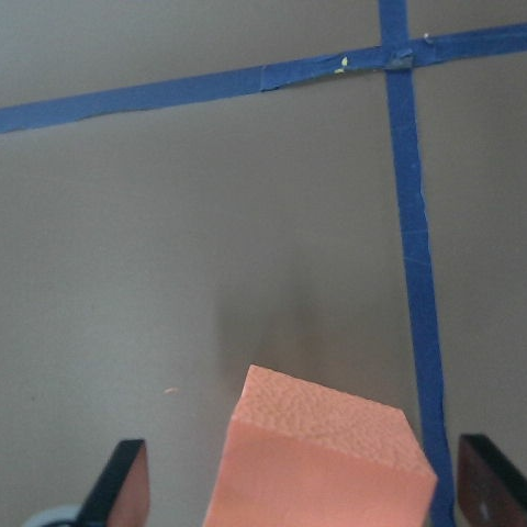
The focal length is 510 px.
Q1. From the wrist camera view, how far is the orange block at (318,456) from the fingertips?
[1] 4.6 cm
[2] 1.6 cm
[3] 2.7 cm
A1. [3] 2.7 cm

